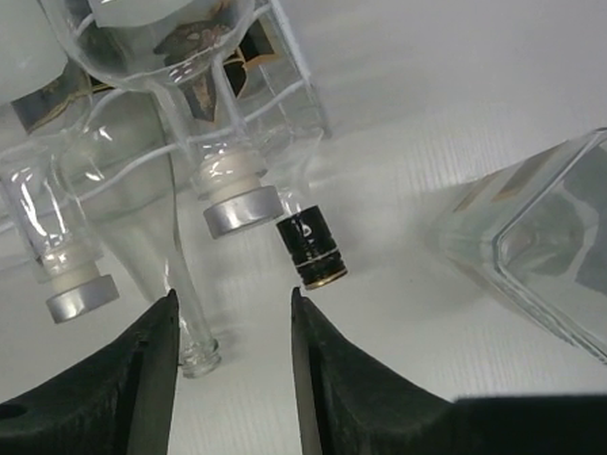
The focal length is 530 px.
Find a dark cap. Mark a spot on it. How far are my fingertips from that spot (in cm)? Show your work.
Where the fingertips would meet: pixel (233, 308), depth: about 14.9 cm
Dark cap: pixel (304, 232), depth: about 32.5 cm
Forward = object depth - fingertip depth = 32.5 - 14.9 = 17.6 cm
Right of the fingertips: about 3.6 cm
Down from the fingertips: about -2.3 cm
Total distance = sqrt(forward^2 + right^2 + down^2) = sqrt(17.6^2 + 3.6^2 + (-2.3)^2) = 18.1 cm
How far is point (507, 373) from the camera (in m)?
0.36
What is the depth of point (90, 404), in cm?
7.8
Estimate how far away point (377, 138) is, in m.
0.37
